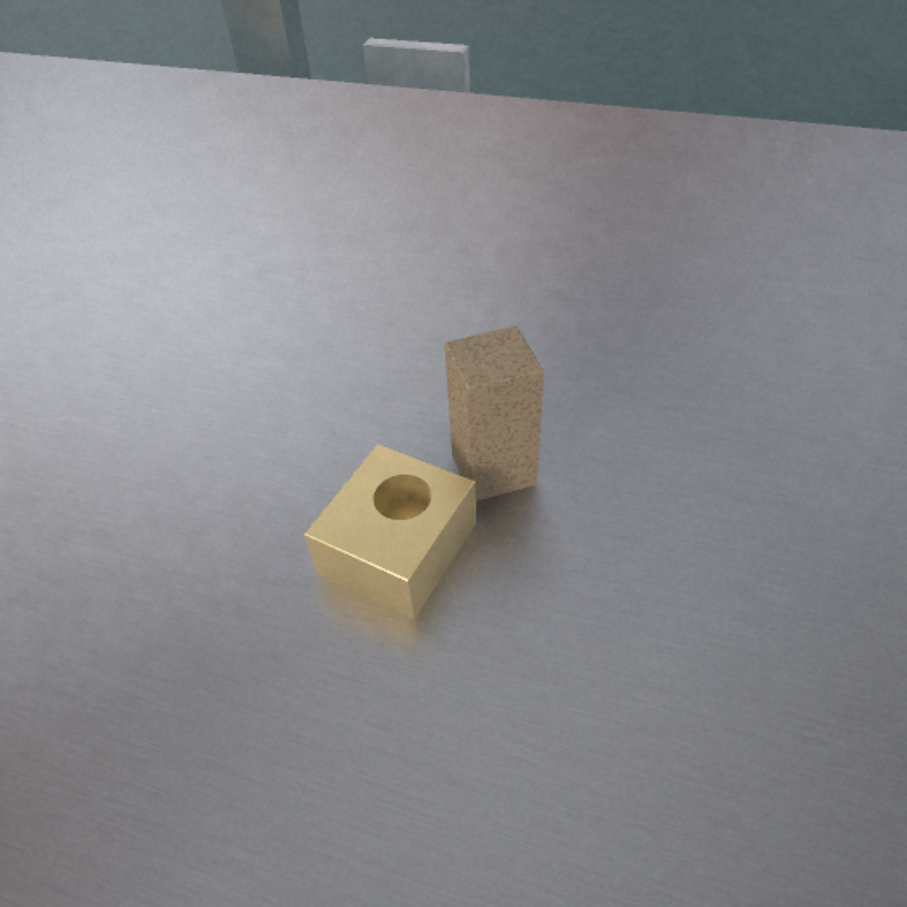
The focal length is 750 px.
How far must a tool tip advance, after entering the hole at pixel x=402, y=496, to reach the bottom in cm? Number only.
1.9
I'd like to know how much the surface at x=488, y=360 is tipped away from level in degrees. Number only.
0
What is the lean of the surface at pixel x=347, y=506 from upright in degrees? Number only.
90
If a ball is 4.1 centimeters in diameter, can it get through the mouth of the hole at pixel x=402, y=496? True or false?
false
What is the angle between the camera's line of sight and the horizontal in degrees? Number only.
48
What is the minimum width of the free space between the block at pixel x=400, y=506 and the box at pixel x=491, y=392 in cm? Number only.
1.0
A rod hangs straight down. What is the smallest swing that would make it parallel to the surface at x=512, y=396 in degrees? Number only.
0
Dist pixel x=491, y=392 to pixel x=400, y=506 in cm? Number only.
7.5
